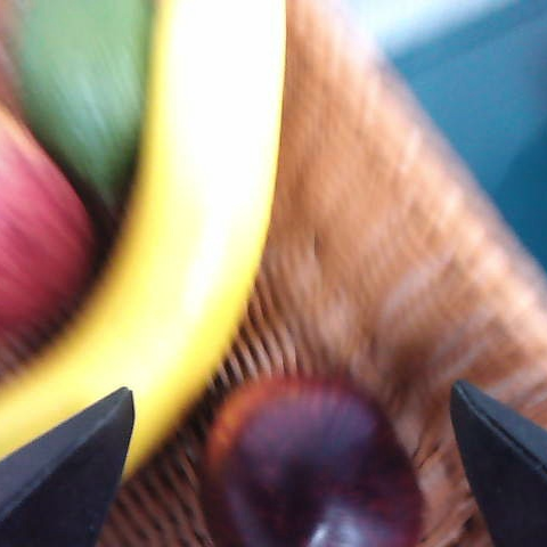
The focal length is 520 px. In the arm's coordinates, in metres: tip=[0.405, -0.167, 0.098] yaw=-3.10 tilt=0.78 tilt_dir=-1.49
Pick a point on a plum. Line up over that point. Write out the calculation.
Plum: at (315, 467)
Going straight down, the gripper lands at: (300, 407)
Gap right in the image ≈ 0.003 m
Gap up in the image ≈ -0.015 m
Image right, in the arm's axes = (cos(yaw), sin(yaw)) = (cos(-3.10), sin(-3.10)) = (-0.999, -0.042)
Image up, in the arm's axes = (-sin(yaw), cos(yaw)) = (0.042, -0.999)
Move = gap right × image right + gap up × image up = 0.003 × (-0.999, -0.042) + (-0.015) × (0.042, -0.999) = (-0.004, 0.015) m
Goal = tip + move = (0.405, -0.167) + (-0.004, 0.015) = (0.401, -0.152) m
Length of the move = √((-0.004)² + 0.015²) = 0.016 m
Lined up already (within 0.02 m)? 0.016 < 0.02, so yes
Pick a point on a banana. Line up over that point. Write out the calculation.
Banana: at (190, 228)
Going straight down, the gripper lands at: (300, 407)
Gap right in the image ≈ -0.032 m
Gap up in the image ≈ 0.051 m
Image right, in the arm's axes = (cos(yaw), sin(yaw)) = (cos(-3.10), sin(-3.10)) = (-0.999, -0.042)
Image up, in the arm's axes = (-sin(yaw), cos(yaw)) = (0.042, -0.999)
Move = gap right × image right + gap up × image up = -0.032 × (-0.999, -0.042) + 0.051 × (0.042, -0.999) = (0.034, -0.050) m
Goal = tip + move = (0.405, -0.167) + (0.034, -0.050) = (0.439, -0.217) m
Length of the move = √(0.034² + (-0.050)²) = 0.060 m
Lined up already (within 0.02 m)? 0.060 ≥ 0.02, so no
